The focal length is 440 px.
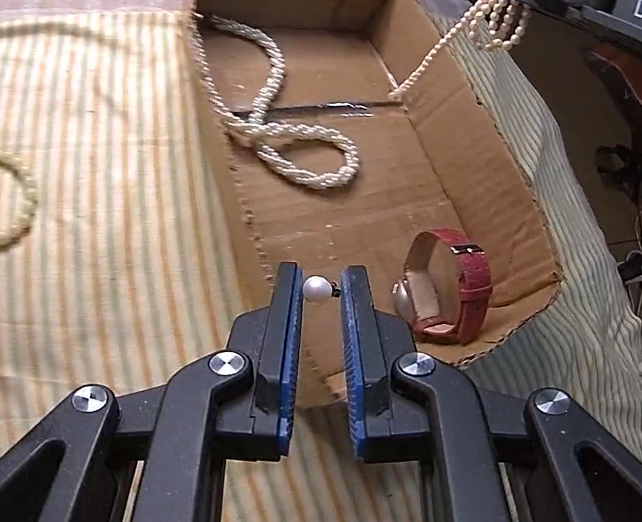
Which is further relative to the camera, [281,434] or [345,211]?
[345,211]

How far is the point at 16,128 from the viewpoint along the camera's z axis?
0.662 feet

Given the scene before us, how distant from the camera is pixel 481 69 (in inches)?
15.07

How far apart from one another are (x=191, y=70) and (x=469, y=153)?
0.188m

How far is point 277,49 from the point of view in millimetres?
274

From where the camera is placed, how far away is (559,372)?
293 millimetres

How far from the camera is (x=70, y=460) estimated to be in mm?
55

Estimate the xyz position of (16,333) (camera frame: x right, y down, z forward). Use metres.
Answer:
(-0.143, 0.043, 0.175)

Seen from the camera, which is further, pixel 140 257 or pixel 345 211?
pixel 345 211

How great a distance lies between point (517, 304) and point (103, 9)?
0.344 m

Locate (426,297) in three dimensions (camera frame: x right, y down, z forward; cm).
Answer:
(6.1, 2.2, 25.3)

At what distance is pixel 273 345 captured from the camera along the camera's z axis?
0.088m

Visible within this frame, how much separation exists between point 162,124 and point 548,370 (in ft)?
1.016

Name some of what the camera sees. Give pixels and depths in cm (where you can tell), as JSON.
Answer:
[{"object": "red watch", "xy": [450, 294]}, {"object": "twisted pearl rope", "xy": [273, 128]}, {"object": "pearl earring", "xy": [317, 289], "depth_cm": 13.8}, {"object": "cardboard box", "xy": [238, 171]}]

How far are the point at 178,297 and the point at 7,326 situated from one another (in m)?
0.090

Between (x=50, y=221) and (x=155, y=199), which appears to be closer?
(x=50, y=221)

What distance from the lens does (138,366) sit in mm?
197

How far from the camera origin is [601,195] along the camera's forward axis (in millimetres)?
1018
